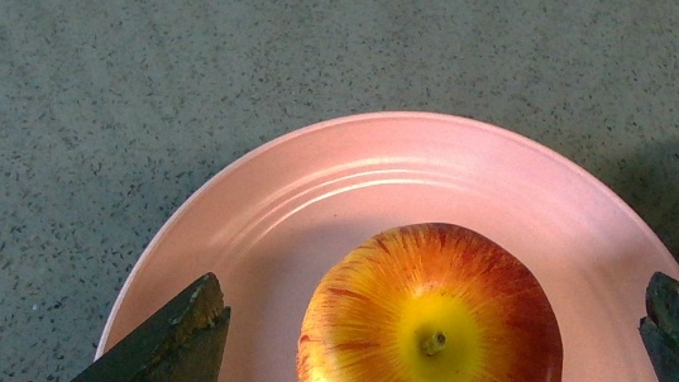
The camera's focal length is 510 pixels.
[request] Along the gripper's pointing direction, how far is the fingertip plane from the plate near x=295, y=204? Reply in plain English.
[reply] Along where the gripper points, the separation between its tips and the plate near x=295, y=204 is 89 mm.
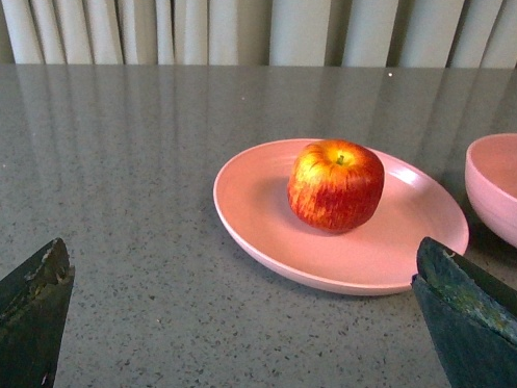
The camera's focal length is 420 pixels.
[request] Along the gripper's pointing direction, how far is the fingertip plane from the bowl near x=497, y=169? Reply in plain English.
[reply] Along where the gripper points, the separation between its tips and the bowl near x=497, y=169 is 233 mm.
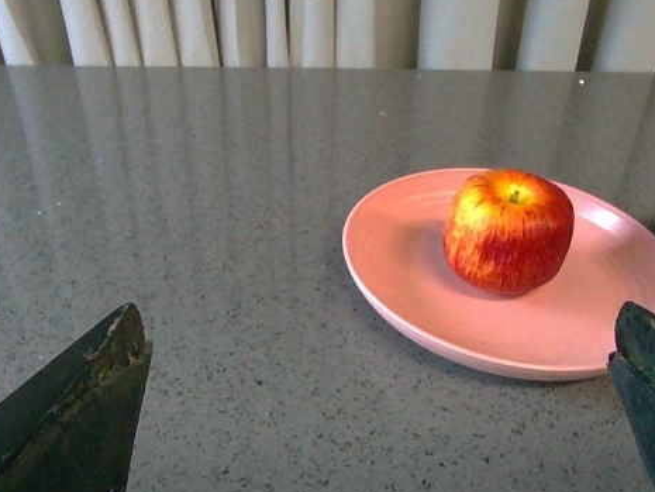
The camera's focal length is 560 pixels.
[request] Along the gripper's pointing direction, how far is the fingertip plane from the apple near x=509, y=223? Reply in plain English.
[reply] Along where the gripper points, the separation between its tips and the apple near x=509, y=223 is 170 mm.
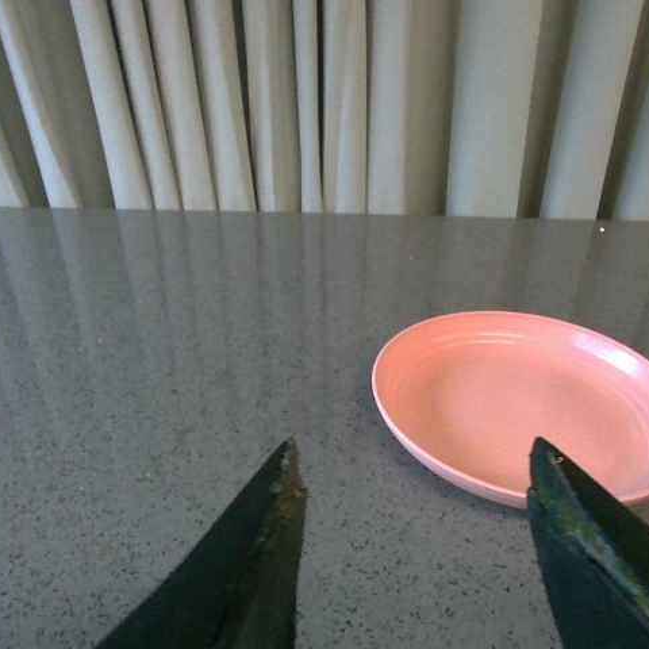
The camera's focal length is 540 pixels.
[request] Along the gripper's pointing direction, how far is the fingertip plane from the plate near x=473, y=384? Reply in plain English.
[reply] Along where the gripper points, the separation between its tips and the plate near x=473, y=384 is 231 mm.
